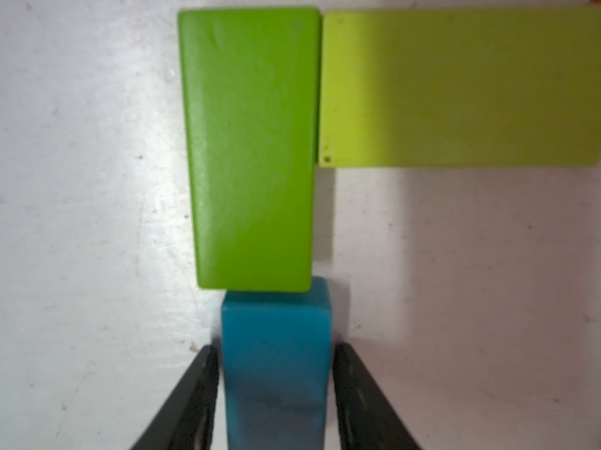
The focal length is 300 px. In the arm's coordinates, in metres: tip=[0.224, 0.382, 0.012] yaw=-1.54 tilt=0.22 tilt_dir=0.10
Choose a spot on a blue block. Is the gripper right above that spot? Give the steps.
Blue block: pixel (275, 317)
Where the gripper would land: (282, 361)
Error right in the image ≈ -0.001 m
Error up in the image ≈ 0.024 m
Image right, in the arm's axes = (cos(yaw), sin(yaw)) = (cos(-1.54), sin(-1.54)) = (0.031, -1.000)
Image up, in the arm's axes = (-sin(yaw), cos(yaw)) = (1.000, 0.031)
Move = error right × image right + error up × image up = -0.001 × (0.031, -1.000) + 0.024 × (1.000, 0.031) = (0.024, 0.002) m
New position = tip + move = (0.224, 0.382) + (0.024, 0.002) = (0.248, 0.384) m
Distance to move = √(0.024² + 0.002²) = 0.024 m
Lined up (within 0.02 m)? 0.024 ≥ 0.02, so no
